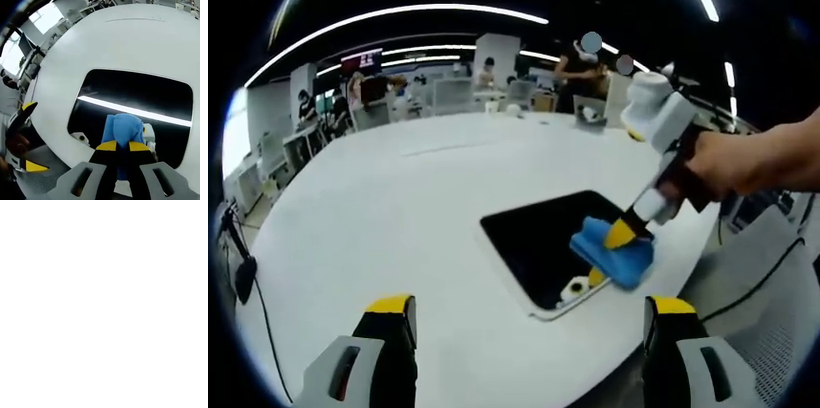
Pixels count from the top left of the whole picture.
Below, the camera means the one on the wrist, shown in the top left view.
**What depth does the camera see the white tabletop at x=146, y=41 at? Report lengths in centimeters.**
17.4 centimeters

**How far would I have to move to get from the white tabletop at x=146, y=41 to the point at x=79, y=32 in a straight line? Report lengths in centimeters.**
39.9 centimeters

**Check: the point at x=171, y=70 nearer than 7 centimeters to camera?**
no

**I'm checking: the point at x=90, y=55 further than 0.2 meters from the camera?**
yes

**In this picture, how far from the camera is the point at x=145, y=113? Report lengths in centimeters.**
12.3 centimeters

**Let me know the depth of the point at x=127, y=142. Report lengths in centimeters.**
9.5 centimeters

